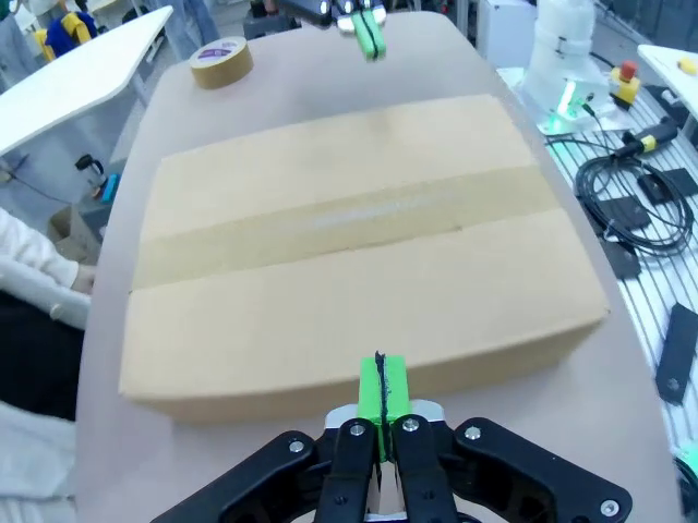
i need the depth for the surface at (444, 165)
I need it in centimetres. A rough figure will do.
Answer: Somewhere near 31 centimeters.
distance from camera to the box @ (360, 241) (centimetres)? A rough figure will do.
Answer: The depth is 28 centimeters.
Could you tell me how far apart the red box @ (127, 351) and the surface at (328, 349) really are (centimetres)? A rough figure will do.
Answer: The camera can't see the red box from here.
What's the distance between the surface at (130, 113) and the surface at (542, 270) (centimetres)? A rough figure will do.
Answer: Around 271 centimeters, point to point.
